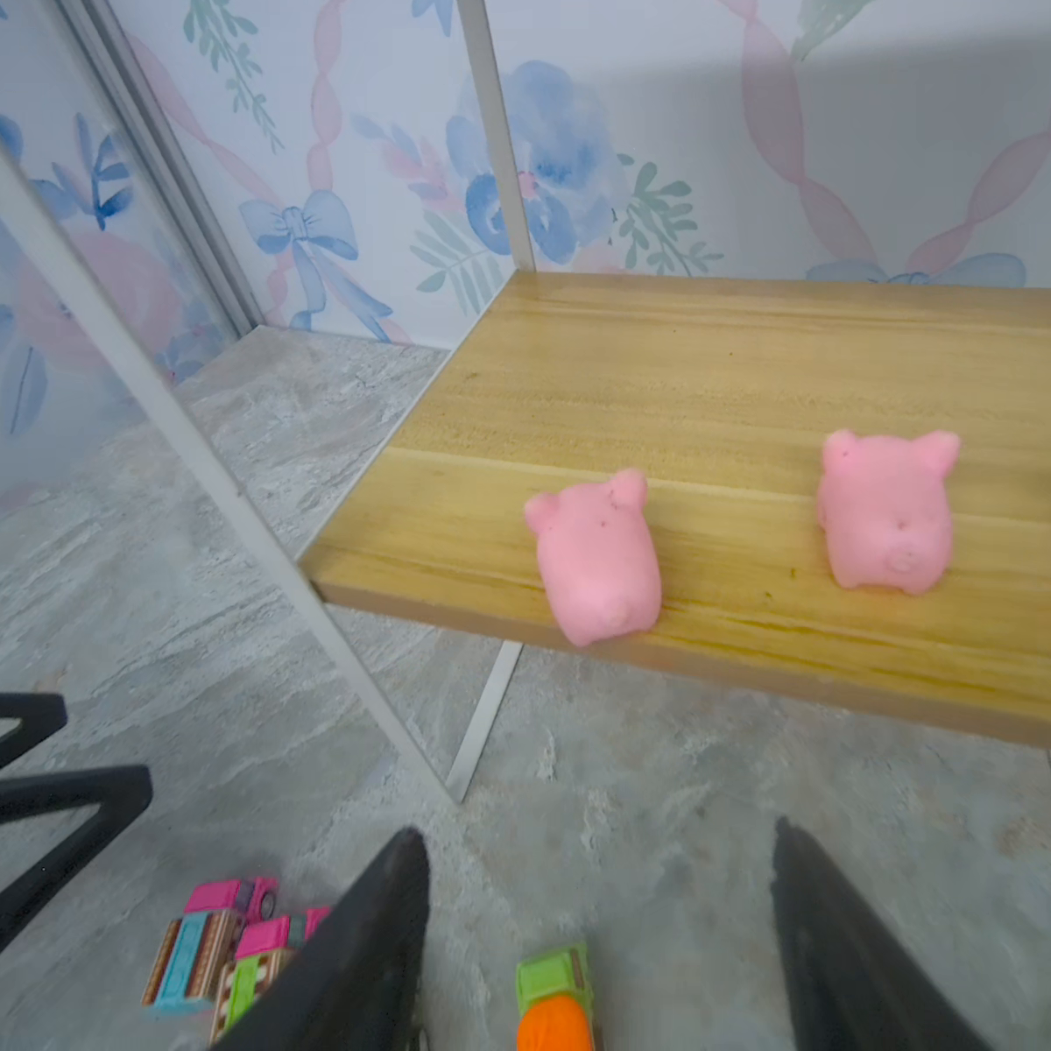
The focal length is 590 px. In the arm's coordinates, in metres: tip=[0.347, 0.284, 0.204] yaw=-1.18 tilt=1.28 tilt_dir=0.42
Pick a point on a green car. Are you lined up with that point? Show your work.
Green car: at (551, 988)
Where the gripper would land if it went straight down: (641, 1050)
Offset right in the image ≈ -0.031 m
Offset up in the image ≈ 0.013 m
Image right, in the arm's axes = (cos(yaw), sin(yaw)) = (cos(-1.18), sin(-1.18)) = (0.381, -0.925)
Image up, in the arm's axes = (-sin(yaw), cos(yaw)) = (0.925, 0.381)
Move = offset right * image right + offset up * image up = -0.031 * (0.381, -0.925) + 0.013 * (0.925, 0.381) = (0.000, 0.034) m
New position = tip + move = (0.347, 0.284) + (0.000, 0.034) = (0.347, 0.318) m
Length of the move = sqrt(0.000^2 + 0.034^2) = 0.034 m
Lined up (within 0.02 m)? 0.034 >= 0.02, so no
